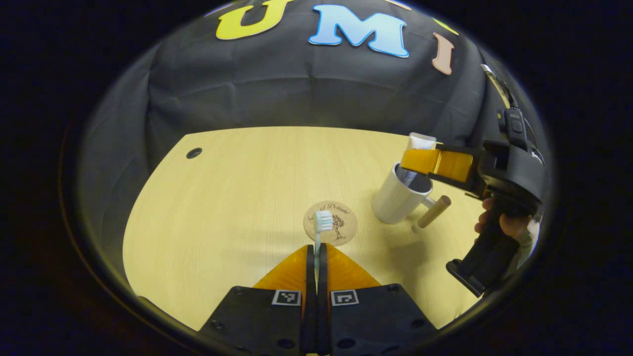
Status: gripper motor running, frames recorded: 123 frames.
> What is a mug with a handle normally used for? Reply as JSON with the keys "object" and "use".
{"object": "mug", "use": "holding drinks"}
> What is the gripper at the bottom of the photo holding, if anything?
It is holding a toothbrush with white bristles.
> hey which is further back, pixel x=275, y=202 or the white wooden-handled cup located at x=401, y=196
Pixel x=275, y=202
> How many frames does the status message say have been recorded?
The status message says 123 frames have been recorded.
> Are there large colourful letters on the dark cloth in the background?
Yes, there are large colourful letters on the dark cloth.
